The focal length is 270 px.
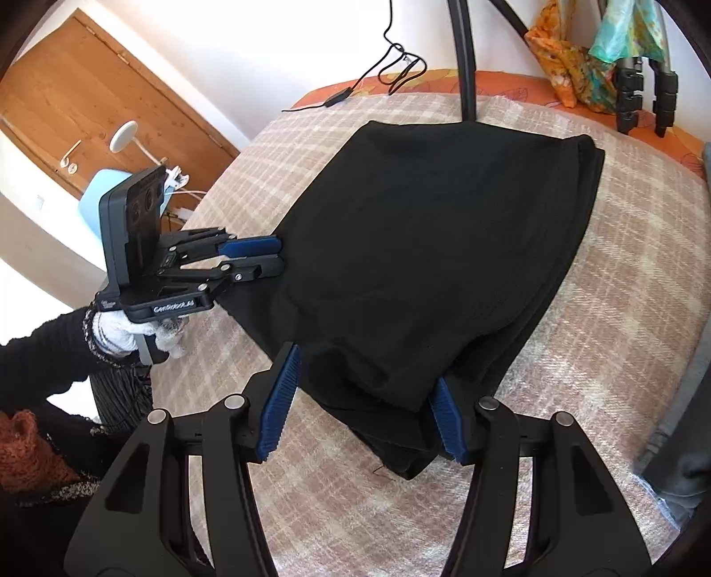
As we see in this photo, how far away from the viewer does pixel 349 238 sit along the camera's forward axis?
21.8 cm

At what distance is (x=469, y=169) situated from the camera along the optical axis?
0.183 m

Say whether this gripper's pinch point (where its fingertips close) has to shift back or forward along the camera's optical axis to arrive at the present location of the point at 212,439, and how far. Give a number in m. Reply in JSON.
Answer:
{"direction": "back", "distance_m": 0.072}

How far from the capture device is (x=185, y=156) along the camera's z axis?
1.373 m

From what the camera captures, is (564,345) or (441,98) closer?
(564,345)

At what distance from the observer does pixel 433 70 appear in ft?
1.061

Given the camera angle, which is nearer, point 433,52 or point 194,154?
point 433,52

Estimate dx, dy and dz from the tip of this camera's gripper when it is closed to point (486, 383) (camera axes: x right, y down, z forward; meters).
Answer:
(0.068, 0.018, 0.001)

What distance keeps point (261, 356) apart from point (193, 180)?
5.639 ft

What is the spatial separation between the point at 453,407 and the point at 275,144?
0.547 m

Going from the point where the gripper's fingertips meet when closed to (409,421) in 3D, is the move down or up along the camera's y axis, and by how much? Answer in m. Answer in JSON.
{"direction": "down", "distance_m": 0.033}

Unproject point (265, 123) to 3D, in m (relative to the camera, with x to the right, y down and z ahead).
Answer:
(-0.456, -0.797, 1.158)

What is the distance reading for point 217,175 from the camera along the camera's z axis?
60.99 inches

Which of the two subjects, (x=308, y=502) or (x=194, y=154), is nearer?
(x=308, y=502)

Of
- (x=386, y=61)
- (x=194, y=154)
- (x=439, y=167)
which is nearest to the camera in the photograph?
(x=439, y=167)

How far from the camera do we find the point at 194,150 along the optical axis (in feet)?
4.564

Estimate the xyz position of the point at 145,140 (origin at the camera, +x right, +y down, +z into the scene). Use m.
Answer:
(-1.293, -0.869, 1.137)

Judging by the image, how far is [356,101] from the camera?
0.388 metres

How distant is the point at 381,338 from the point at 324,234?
0.113 metres

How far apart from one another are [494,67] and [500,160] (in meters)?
0.223

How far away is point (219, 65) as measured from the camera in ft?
2.578

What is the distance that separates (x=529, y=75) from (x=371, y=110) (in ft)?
0.759

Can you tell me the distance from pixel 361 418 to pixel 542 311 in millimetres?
117

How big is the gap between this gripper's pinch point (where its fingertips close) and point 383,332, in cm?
3.9

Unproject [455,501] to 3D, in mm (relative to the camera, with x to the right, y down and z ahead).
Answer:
(55, 124, 112)

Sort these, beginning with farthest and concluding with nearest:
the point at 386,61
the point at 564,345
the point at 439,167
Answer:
1. the point at 386,61
2. the point at 439,167
3. the point at 564,345

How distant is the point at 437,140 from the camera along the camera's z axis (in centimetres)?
20.7
